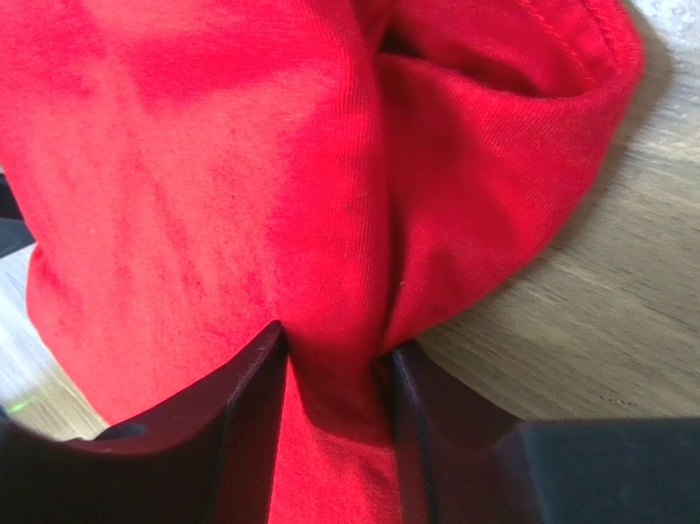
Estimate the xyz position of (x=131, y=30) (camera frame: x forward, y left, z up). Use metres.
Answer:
(0.126, 0.053, 0.056)

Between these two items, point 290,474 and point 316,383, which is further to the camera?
point 290,474

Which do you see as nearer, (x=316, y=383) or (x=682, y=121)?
(x=682, y=121)

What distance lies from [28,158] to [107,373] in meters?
0.096

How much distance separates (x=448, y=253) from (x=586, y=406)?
5.1 centimetres

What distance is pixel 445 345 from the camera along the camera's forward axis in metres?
0.143

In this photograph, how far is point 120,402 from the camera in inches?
8.93

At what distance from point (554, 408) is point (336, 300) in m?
0.061

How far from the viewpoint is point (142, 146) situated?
0.166m

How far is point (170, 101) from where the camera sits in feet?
0.471

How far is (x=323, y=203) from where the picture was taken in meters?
0.110

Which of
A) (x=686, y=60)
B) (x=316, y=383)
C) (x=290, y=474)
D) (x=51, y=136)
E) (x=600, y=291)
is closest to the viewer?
(x=686, y=60)

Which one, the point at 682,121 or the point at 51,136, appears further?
the point at 51,136

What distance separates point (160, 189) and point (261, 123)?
0.208ft

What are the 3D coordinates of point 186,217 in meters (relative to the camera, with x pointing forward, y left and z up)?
(0.162, 0.051, 0.014)

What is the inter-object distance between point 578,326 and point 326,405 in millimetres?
64

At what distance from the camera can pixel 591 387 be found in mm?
119

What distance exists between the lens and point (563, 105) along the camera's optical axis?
9.1 cm

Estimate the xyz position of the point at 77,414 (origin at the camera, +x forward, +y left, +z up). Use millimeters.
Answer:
(396, 207, -116)

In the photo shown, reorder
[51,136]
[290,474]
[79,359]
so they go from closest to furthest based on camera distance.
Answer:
[290,474]
[51,136]
[79,359]

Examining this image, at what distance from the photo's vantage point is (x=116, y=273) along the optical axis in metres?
0.201

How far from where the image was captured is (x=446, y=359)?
14.5cm

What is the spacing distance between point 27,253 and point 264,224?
28.3 centimetres
